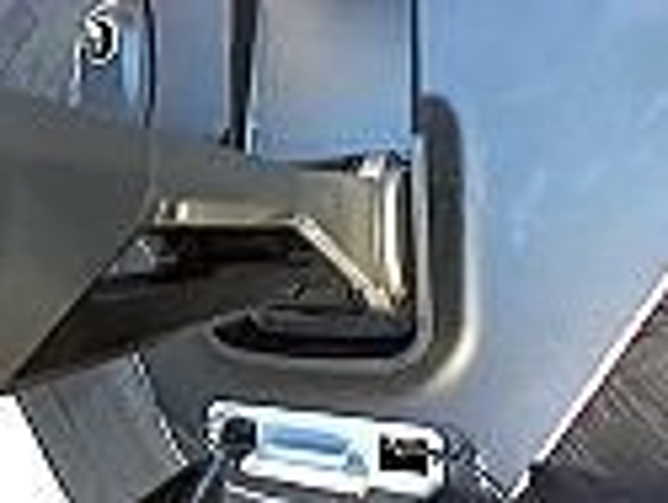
1. Distance, the surface at [398, 232] to the surface at [472, 270]?
a. 6.3 inches b. 3.2 inches c. 1.6 inches
b.
2. Which is closer to the camera if you compare the surface at [398, 232] and the surface at [243, 109]?
a. the surface at [243, 109] b. the surface at [398, 232]
b.
3. In this picture, how far from the camera is the surface at [472, 270]?
a. 15.4 inches b. 31.2 inches c. 21.9 inches
a.
4. So how far away from us is the surface at [184, 425] in this picture?
a. 19.6 inches b. 9.3 inches
a.
5. If I drew a straight line from the surface at [585, 104] to the surface at [184, 425], how long would it be?
a. 30.2 inches b. 48.2 inches c. 18.9 inches d. 76.9 inches
c.
6. Please report how much more distance separates the camera from the surface at [189, 24] than from the surface at [585, 104].
a. 10.0 inches b. 5.2 inches
b.
7. How much distance lies between the surface at [606, 264] and the surface at [189, 24], point to point?
a. 18.1 inches b. 35.0 inches
a.
8. What's the distance to the surface at [606, 264] from the camera position?
a. 14.1 inches b. 9.0 inches c. 5.7 inches d. 22.1 inches
a.
